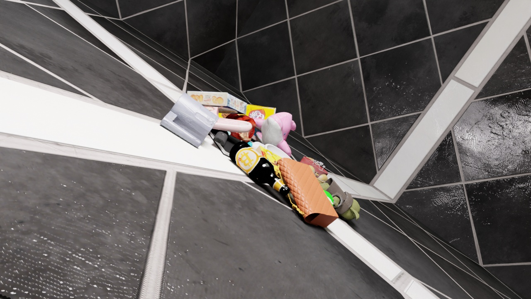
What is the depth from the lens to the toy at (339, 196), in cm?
116.3
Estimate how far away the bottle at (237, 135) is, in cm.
126.5
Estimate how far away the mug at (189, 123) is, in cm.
91.8
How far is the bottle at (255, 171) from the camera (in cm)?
93.3
